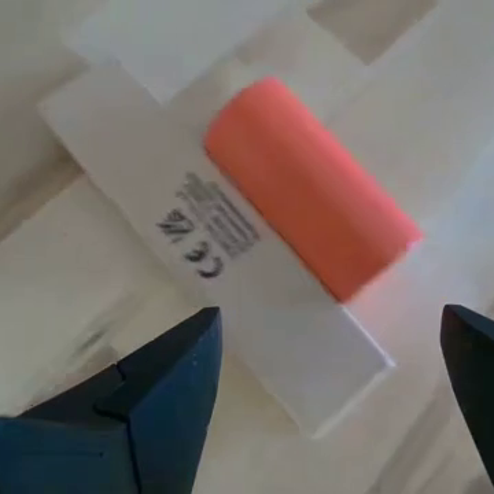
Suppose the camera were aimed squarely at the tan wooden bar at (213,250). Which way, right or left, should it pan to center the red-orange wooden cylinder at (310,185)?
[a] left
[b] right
b
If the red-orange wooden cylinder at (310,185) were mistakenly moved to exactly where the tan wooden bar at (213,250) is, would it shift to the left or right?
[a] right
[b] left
b
